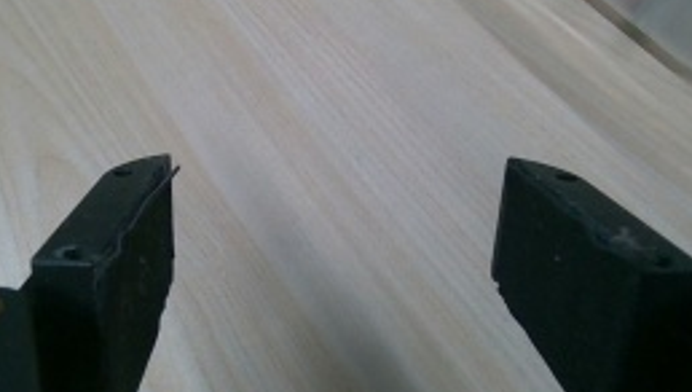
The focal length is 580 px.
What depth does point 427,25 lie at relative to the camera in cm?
17.5

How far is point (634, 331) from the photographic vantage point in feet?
0.241

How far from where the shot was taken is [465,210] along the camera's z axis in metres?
0.152

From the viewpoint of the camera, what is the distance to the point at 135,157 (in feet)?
0.525

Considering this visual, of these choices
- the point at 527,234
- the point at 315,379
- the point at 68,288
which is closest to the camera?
the point at 68,288

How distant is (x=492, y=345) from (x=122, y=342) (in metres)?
0.092

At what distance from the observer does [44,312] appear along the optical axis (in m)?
0.065

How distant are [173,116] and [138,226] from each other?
0.095 meters

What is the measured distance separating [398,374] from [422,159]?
5.5 centimetres

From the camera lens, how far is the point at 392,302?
0.144 meters

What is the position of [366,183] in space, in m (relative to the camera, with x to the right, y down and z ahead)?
(0.005, -0.003, 0.156)

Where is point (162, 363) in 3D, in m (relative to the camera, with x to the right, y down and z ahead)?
(-0.044, 0.040, 0.138)

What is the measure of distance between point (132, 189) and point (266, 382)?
0.070 metres

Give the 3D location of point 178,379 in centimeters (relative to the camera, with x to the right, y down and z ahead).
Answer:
(-4.0, 4.3, 13.7)

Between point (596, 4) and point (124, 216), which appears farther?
point (596, 4)

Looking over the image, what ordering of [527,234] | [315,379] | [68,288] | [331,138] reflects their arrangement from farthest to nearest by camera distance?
[331,138]
[315,379]
[527,234]
[68,288]

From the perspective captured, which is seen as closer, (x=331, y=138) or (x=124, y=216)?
(x=124, y=216)

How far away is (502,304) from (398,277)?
0.081 feet

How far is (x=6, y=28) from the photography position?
7.08 inches

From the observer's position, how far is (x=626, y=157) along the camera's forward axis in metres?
0.157

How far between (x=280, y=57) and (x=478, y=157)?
0.210 ft

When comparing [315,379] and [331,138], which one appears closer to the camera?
[315,379]

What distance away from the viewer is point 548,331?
90 mm
